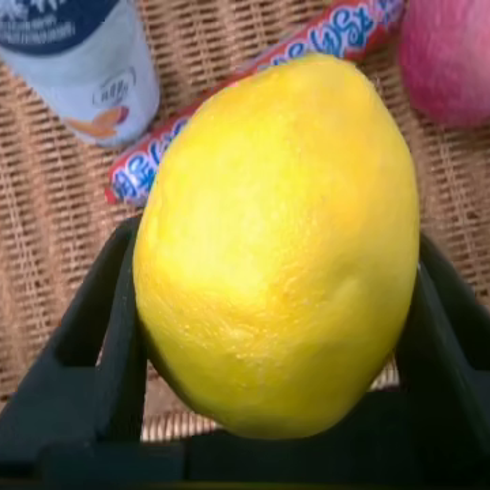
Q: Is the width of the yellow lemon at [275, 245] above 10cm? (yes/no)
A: no
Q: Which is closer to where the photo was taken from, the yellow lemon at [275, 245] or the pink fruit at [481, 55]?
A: yellow lemon
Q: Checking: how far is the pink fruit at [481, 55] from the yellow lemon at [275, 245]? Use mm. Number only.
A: 157
